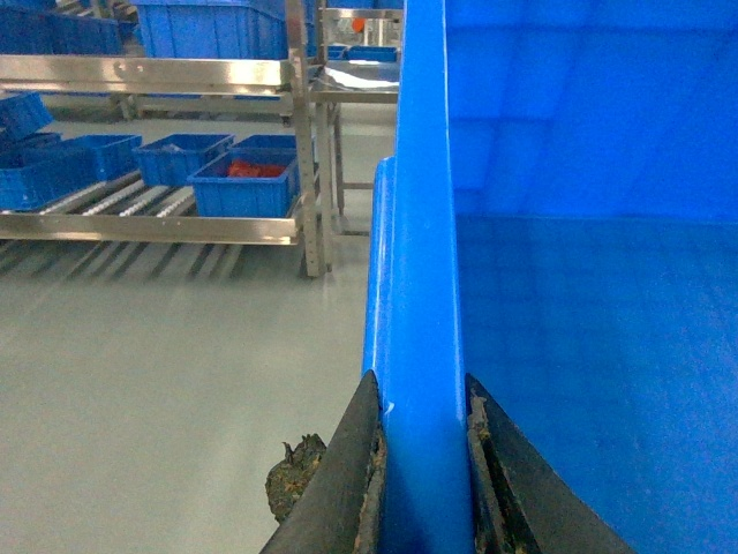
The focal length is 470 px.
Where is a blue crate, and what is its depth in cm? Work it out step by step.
Pixel: (221, 195)
Edge pixels: (188, 182), (298, 184)
Apparent span = sqrt((298 - 188)**2 + (184 - 182)**2) = 110 px
True span ~ 39.2 cm
Distance from the camera = focal length * true span / apparent span = 470 * 39.2 / 110 = 167.5 cm
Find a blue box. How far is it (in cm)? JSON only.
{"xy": [221, 29], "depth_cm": 134.8}
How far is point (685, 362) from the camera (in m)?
0.26
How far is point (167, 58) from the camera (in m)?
1.38
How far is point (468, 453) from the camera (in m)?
0.08
